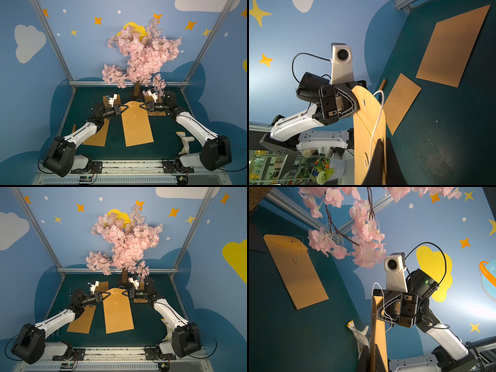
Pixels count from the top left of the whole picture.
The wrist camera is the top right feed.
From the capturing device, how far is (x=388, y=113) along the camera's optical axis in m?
0.537

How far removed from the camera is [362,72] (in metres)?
0.755

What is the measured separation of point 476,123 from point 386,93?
1.408ft

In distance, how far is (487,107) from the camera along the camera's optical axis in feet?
0.702

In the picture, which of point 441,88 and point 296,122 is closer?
point 441,88

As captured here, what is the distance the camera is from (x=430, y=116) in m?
0.333

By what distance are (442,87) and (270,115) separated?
37.28 inches

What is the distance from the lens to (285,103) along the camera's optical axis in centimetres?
70.3

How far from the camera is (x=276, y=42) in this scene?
584mm

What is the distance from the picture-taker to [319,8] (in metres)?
0.570

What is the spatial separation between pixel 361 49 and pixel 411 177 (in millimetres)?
672

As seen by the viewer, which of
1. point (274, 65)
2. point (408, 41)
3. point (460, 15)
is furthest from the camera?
point (274, 65)

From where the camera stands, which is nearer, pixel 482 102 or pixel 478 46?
pixel 482 102

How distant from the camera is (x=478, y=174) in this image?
0.206 meters

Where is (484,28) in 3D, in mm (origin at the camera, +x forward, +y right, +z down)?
(251, 313, -166)

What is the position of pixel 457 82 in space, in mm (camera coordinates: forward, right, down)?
(280, 249, -28)

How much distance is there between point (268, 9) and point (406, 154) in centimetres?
86.7
